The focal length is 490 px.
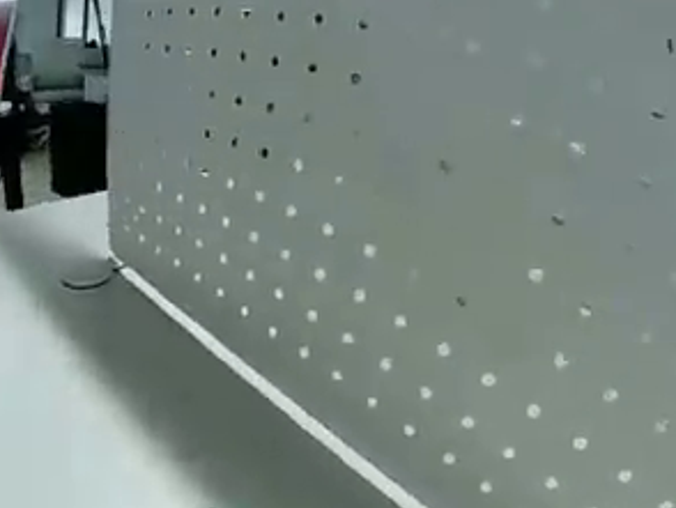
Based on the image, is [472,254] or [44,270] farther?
[44,270]

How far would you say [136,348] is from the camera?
322mm

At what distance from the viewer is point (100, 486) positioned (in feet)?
0.69

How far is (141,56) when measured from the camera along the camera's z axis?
31.6 cm

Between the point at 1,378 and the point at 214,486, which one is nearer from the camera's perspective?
the point at 214,486

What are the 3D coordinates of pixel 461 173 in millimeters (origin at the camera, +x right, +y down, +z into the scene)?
(51, -34, 195)

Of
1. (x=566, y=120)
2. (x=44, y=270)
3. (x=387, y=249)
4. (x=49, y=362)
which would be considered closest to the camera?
(x=566, y=120)

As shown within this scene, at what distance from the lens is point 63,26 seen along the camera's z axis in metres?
4.49

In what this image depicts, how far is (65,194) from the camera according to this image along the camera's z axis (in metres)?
2.44

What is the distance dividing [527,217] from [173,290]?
270mm

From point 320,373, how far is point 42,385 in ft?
0.59

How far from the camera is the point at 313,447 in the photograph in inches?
10.87

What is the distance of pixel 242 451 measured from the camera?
0.853 ft

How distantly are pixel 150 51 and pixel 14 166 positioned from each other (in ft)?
1.80

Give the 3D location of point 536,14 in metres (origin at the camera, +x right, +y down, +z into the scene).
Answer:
(0.079, -0.091, 0.157)

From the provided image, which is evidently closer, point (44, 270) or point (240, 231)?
point (240, 231)

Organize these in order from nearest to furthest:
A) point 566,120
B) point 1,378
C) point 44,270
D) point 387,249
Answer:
point 566,120 → point 387,249 → point 1,378 → point 44,270

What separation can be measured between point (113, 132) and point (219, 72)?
5.84 inches

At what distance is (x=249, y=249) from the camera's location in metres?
0.29

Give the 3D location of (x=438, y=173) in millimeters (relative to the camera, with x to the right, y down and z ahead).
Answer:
(43, -34, 201)

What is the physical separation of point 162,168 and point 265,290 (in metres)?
0.12

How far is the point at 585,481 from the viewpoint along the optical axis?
178 mm

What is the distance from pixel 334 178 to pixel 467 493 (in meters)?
0.17
